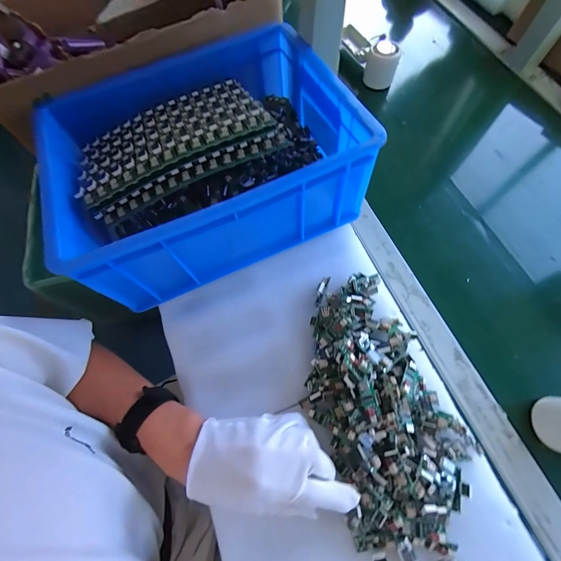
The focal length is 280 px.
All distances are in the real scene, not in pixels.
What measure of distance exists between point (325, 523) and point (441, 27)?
1355 mm

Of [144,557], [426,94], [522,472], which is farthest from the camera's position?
[426,94]

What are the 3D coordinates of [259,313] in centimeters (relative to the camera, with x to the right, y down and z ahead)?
(-2.7, 4.3, 36.1)

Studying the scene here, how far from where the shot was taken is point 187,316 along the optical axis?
36.0cm

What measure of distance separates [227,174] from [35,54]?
0.387 m

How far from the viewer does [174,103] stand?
14.22 inches

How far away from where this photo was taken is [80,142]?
14.77 inches

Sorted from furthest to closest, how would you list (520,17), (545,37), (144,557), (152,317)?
1. (152,317)
2. (520,17)
3. (545,37)
4. (144,557)

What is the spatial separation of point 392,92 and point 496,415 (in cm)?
131.2

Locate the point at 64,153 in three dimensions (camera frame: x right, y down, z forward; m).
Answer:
(-0.270, -0.159, 0.353)

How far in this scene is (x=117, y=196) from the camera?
0.301m

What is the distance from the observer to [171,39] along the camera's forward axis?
368mm

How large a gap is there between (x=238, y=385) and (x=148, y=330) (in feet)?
2.387

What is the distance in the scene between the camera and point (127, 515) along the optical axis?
0.242 metres

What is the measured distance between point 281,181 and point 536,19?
0.601 m

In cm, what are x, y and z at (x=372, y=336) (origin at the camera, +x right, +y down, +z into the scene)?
(10.2, 6.2, 31.4)

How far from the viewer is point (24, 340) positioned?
0.770 feet

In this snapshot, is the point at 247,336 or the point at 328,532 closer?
the point at 328,532

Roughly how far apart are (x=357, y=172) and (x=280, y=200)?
0.301 feet

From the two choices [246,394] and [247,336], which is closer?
[246,394]

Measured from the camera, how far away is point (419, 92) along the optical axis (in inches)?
49.88

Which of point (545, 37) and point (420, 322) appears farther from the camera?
point (545, 37)

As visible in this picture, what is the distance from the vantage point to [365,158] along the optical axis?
0.288 meters
